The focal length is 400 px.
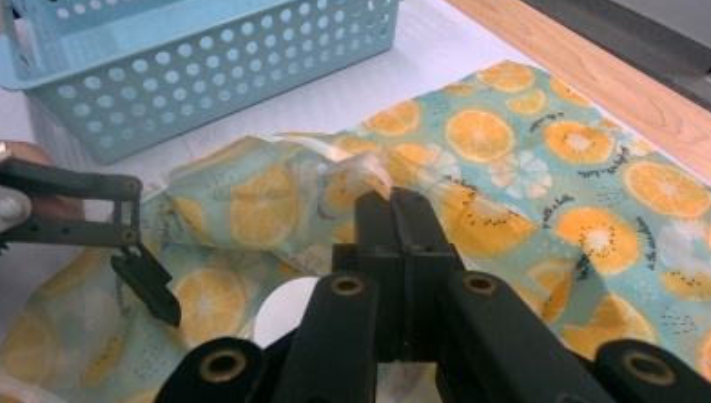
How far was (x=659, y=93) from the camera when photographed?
35.8 cm

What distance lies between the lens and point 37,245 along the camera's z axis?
25.6 centimetres

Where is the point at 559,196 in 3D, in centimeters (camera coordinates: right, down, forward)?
(13.8, -0.3, 26.7)

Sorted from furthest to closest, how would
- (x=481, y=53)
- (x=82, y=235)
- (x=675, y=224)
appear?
(x=481, y=53)
(x=675, y=224)
(x=82, y=235)

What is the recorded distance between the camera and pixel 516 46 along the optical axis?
1.312 feet

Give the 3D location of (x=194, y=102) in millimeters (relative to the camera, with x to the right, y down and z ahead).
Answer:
(-120, -74, 292)

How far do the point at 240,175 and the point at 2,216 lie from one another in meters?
0.095

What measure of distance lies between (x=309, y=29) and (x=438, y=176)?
0.179 metres

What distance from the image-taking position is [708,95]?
124.7 cm

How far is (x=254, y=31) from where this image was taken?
275 mm

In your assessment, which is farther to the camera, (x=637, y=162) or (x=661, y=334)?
(x=637, y=162)

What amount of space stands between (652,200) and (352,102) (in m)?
0.224

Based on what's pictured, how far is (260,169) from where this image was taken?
0.199m

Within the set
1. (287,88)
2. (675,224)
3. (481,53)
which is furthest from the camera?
(481,53)

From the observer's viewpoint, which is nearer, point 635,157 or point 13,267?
point 13,267

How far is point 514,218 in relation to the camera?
16.3 centimetres

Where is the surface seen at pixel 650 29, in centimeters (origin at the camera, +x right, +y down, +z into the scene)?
(103.5, -60.2, 137.5)

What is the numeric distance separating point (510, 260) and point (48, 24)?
1.472ft

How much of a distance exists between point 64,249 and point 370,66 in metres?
0.274

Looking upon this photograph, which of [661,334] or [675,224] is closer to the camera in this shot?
[661,334]

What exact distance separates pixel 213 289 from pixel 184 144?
12.8 cm

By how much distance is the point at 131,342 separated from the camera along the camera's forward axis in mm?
213

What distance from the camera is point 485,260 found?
0.552 feet
